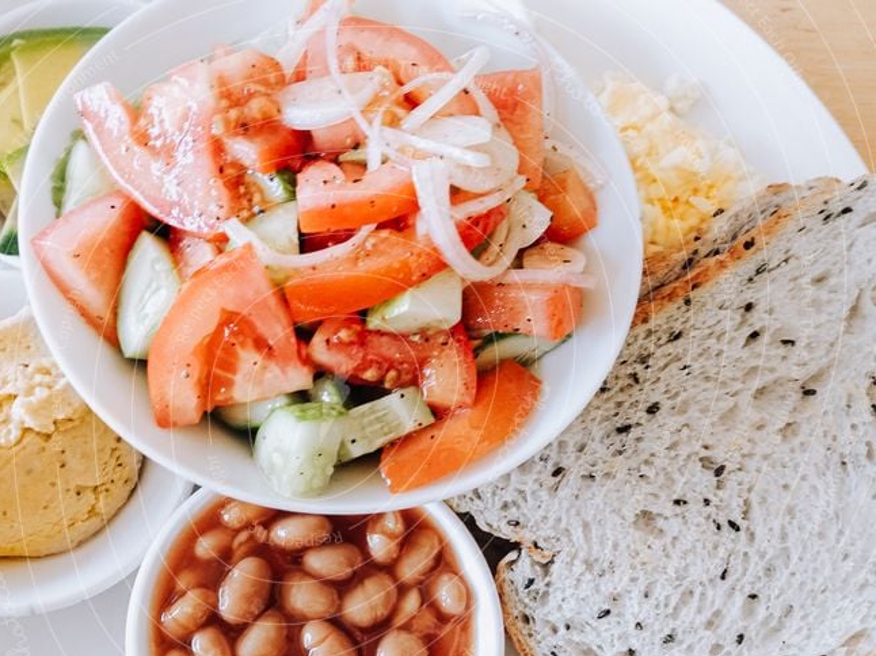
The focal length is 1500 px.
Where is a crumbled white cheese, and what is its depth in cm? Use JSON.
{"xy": [673, 159], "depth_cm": 38.8}
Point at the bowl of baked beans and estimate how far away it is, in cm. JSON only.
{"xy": [313, 655], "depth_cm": 35.5}
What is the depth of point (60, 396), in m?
0.35
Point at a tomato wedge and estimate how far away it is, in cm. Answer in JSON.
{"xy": [374, 270], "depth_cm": 30.6}
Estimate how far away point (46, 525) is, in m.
0.36
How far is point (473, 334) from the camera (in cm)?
32.1
